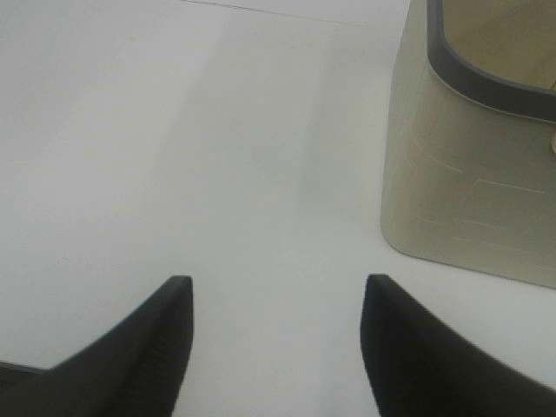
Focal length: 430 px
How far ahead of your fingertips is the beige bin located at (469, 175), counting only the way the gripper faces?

197 mm

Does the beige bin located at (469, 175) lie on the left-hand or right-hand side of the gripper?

right

